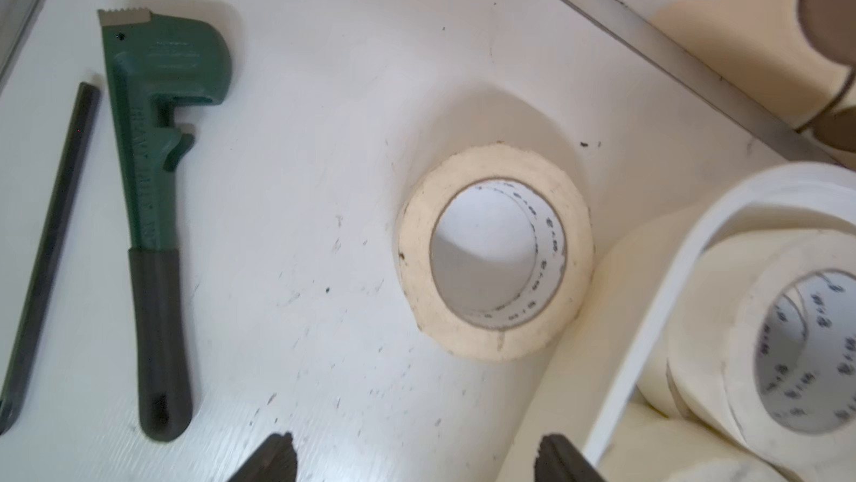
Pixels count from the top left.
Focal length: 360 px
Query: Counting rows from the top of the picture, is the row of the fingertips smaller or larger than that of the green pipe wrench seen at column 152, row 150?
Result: larger
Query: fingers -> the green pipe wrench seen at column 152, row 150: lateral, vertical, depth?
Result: 0.142 m left, 0.044 m up, 0.133 m forward
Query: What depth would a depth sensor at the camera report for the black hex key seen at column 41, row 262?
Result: 0.202 m
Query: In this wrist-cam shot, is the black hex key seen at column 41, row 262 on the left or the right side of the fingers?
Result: left
